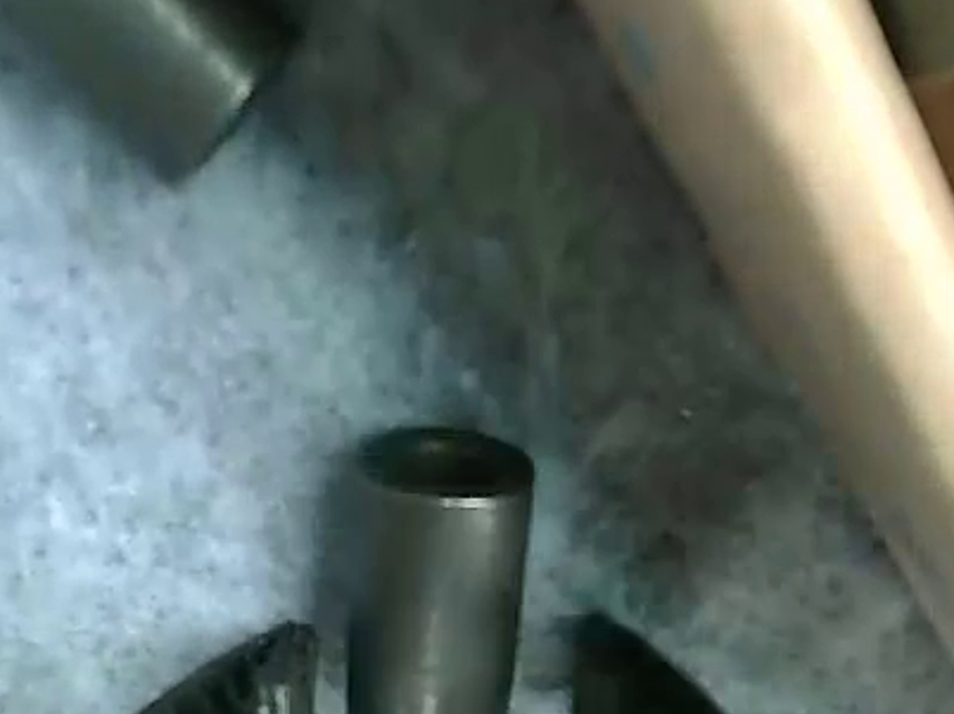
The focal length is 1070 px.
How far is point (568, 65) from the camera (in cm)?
9.6
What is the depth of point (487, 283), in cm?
10.4
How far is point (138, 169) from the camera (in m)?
0.100
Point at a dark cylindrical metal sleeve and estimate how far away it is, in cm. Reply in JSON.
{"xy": [442, 494], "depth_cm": 9.6}
